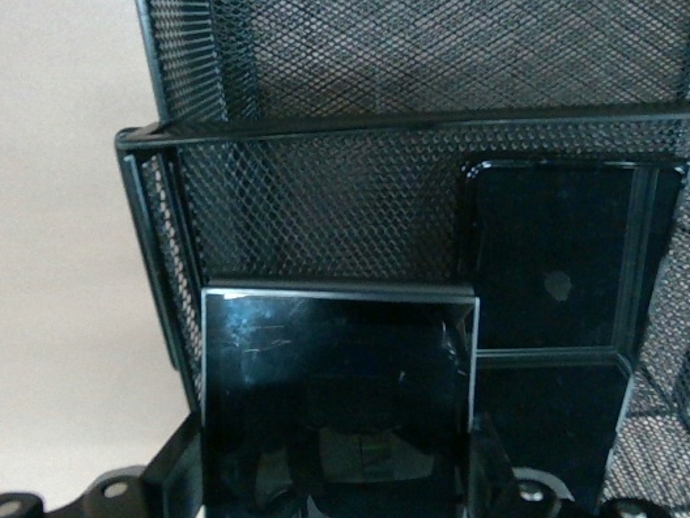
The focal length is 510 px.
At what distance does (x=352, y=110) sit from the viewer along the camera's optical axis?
27.2 centimetres

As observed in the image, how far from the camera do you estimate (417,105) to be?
270 millimetres

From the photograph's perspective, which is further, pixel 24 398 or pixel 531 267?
pixel 24 398

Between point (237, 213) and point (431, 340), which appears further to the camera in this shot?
point (237, 213)

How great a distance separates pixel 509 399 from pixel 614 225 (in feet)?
0.246

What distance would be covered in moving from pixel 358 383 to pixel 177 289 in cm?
6.9

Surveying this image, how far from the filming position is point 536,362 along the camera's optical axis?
18.0 centimetres

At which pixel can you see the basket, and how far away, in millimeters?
[412,127], 135 millimeters

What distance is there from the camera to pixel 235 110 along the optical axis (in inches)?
10.10

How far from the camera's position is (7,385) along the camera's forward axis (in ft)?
1.163

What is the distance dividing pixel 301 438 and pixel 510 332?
0.081m

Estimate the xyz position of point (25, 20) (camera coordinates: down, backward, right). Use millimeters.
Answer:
(-120, -258, -160)

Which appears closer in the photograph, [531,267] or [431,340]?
[431,340]

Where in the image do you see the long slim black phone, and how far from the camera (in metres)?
(549, 259), 0.163 metres

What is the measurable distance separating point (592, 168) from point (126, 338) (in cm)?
29.9

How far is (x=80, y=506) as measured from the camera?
110 mm

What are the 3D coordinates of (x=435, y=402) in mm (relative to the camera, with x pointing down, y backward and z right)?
(39, -139, 25)

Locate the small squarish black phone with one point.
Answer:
[340, 382]

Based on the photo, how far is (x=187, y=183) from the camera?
161 millimetres

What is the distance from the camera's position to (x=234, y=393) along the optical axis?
143mm
